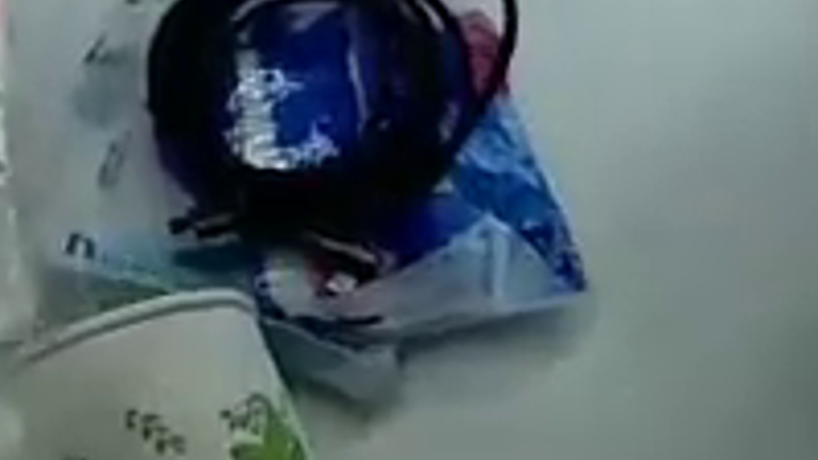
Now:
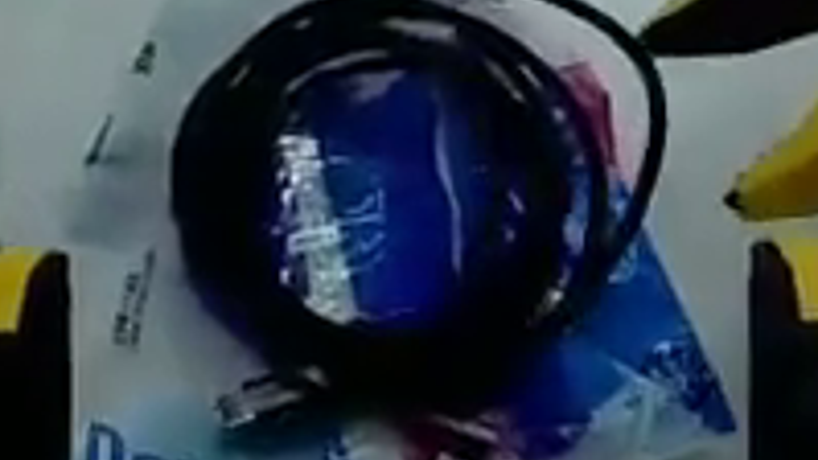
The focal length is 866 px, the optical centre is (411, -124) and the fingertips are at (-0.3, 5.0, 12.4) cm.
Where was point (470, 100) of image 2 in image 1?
[380, 24]
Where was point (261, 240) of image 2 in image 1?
[213, 114]
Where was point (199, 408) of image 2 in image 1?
[155, 228]
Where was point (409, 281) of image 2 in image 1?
[322, 144]
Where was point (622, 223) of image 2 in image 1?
[481, 107]
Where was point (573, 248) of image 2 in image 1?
[449, 126]
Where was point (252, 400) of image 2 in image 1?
[195, 221]
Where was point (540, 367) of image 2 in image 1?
[417, 212]
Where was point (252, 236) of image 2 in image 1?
[206, 112]
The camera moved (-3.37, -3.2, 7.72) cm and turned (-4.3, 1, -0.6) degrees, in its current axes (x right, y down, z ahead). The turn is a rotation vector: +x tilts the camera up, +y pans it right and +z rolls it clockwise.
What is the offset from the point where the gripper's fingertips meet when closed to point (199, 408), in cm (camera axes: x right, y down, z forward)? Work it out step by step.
Same point in image 1: (155, 228)
Lens distortion: too large to triangulate
Depth by eye ≈ 16.3 cm
Right of the camera ≈ -4.7 cm
Down from the camera ≈ 11.9 cm
From the fingertips = (right, down, depth) - fingertips = (-4.7, 11.9, 16.3) - (-0.3, 5.0, 12.4) = (-4.4, 6.9, 3.9) cm
Would closing now pinch that exact spot? no
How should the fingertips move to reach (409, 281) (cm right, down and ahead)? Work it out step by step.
Same point in image 1: (322, 144)
Lens distortion: too large to triangulate
Depth by eye ≈ 19.6 cm
Right of the camera ≈ -0.1 cm
Down from the camera ≈ 9.9 cm
From the fingertips = (right, down, depth) - fingertips = (-0.1, 9.9, 19.6) - (-0.3, 5.0, 12.4) = (0.2, 4.9, 7.2) cm
Would closing now pinch that exact spot? no
